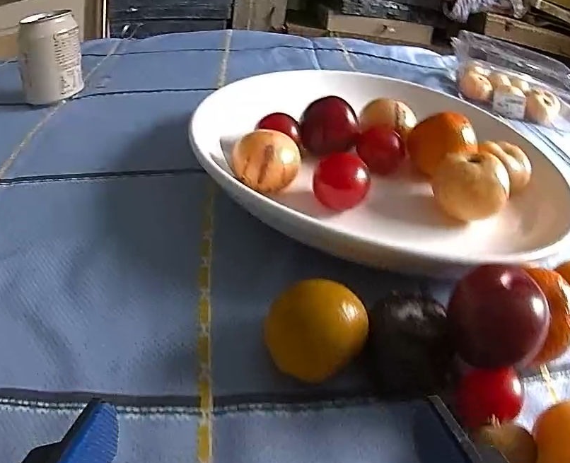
estimated depth of the spot at pixel (x=115, y=79): 16.9 inches.
distance camera to the spot at pixel (x=324, y=78): 14.2 inches.
dist the spot at pixel (x=324, y=78) to the spot at pixel (x=115, y=79): 9.0 inches.
range to the spot at pixel (x=479, y=351): 5.4 inches.
the spot at pixel (x=230, y=22) depth beyond the spot at pixel (x=425, y=347): 44.1 inches.
